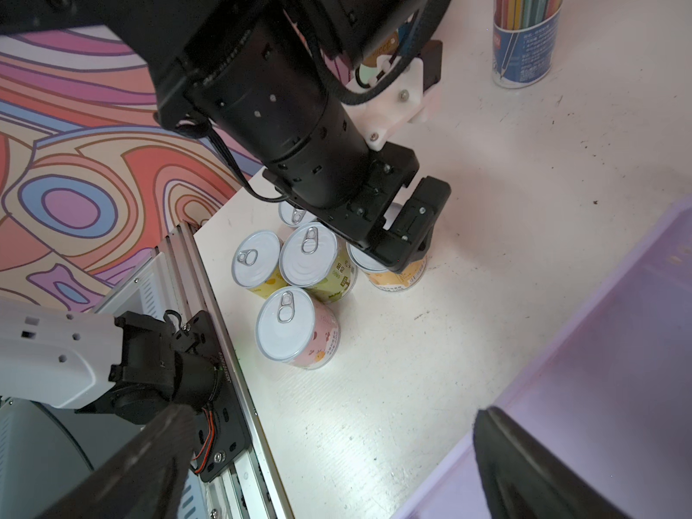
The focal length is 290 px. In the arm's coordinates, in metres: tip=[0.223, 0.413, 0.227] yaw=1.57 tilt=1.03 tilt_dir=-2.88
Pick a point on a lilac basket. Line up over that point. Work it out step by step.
Lilac basket: at (656, 359)
Where the gripper would land: (429, 431)
Offset right in the image ≈ 0.178 m
Offset up in the image ≈ 0.047 m
Image right, in the arm's axes = (cos(yaw), sin(yaw)) = (cos(1.57), sin(1.57)) = (0.001, 1.000)
Image up, in the arm's axes = (-sin(yaw), cos(yaw)) = (-1.000, 0.001)
Move = offset right × image right + offset up × image up = 0.178 × (0.001, 1.000) + 0.047 × (-1.000, 0.001) = (-0.047, 0.178) m
Goal = tip + move = (0.223, 0.413) + (-0.047, 0.178) = (0.176, 0.591) m
Length of the move = √((-0.047)² + 0.178²) = 0.184 m
Lined up before the move (within 0.02 m)? 0.184 ≥ 0.02, so no
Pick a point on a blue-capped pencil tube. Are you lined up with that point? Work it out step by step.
Blue-capped pencil tube: at (521, 45)
Where the gripper would land: (429, 431)
Offset right in the image ≈ 0.162 m
Offset up in the image ≈ 0.358 m
Image right, in the arm's axes = (cos(yaw), sin(yaw)) = (cos(1.57), sin(1.57)) = (0.001, 1.000)
Image up, in the arm's axes = (-sin(yaw), cos(yaw)) = (-1.000, 0.001)
Move = offset right × image right + offset up × image up = 0.162 × (0.001, 1.000) + 0.358 × (-1.000, 0.001) = (-0.358, 0.162) m
Goal = tip + move = (0.223, 0.413) + (-0.358, 0.162) = (-0.135, 0.575) m
Length of the move = √((-0.358)² + 0.162²) = 0.393 m
Lined up (within 0.02 m)? 0.393 ≥ 0.02, so no
